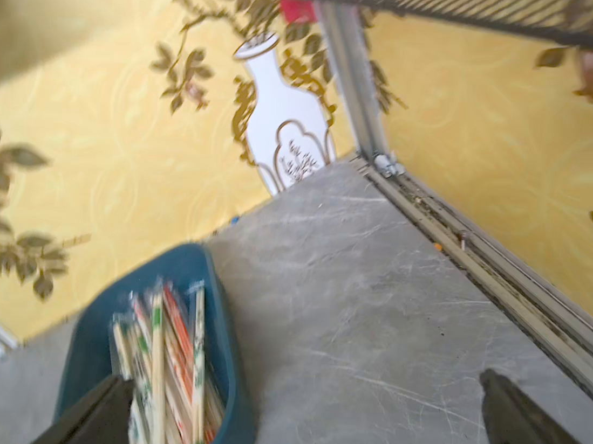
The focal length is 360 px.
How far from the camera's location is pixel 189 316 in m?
0.448

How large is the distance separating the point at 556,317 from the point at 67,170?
1.835 feet

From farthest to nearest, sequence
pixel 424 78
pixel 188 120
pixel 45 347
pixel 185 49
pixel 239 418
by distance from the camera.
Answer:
pixel 45 347 > pixel 188 120 > pixel 185 49 > pixel 424 78 > pixel 239 418

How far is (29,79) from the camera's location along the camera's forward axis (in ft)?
1.321

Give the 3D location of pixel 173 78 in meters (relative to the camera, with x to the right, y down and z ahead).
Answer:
(-0.159, -0.175, 0.454)

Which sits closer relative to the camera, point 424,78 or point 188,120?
point 424,78

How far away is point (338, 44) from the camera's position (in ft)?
1.576

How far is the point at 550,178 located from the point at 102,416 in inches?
14.18

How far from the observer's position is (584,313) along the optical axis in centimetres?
32.4

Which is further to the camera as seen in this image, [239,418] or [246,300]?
[246,300]

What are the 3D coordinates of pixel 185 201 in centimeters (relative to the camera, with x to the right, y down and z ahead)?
(-16.6, -3.0, 54.2)

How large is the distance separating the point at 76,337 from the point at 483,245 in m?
0.456

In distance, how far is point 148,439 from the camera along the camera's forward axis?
1.202 feet

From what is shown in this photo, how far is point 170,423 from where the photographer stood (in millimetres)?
367

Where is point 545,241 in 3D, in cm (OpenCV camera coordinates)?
(23.5, 1.5, 35.0)

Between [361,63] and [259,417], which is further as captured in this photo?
[361,63]

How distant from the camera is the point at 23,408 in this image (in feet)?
1.481

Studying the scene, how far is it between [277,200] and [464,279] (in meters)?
0.287

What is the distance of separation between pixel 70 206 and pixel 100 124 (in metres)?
0.120

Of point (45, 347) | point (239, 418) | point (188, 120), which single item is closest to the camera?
point (239, 418)

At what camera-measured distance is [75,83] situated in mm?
420

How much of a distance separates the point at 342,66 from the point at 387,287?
29.4 centimetres

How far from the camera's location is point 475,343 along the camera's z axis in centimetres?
32.6
